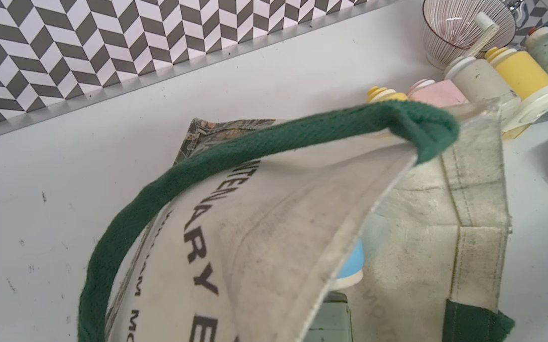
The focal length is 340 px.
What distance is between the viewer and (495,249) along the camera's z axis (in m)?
0.25

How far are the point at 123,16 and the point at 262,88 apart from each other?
215 mm

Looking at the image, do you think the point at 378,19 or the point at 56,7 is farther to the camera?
the point at 378,19

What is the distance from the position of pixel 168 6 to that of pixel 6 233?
1.080ft

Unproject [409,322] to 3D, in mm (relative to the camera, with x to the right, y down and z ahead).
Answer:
(102, 110, 271)

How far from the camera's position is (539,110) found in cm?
42.6

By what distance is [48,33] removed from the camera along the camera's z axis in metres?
0.37

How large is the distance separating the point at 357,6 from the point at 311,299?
636 millimetres

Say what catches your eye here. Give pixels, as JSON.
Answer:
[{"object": "cream tote bag", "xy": [282, 208]}]

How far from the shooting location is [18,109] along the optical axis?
1.373 feet

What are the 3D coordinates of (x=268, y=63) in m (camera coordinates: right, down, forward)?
(-0.012, -0.159, 0.549)

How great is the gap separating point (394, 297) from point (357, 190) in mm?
224

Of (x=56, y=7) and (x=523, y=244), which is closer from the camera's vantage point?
(x=56, y=7)

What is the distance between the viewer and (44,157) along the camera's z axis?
1.329 feet

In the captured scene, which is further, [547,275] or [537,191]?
[537,191]

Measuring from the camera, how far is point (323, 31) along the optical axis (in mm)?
603

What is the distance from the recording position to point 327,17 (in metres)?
0.60

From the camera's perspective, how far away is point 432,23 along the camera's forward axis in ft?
1.85
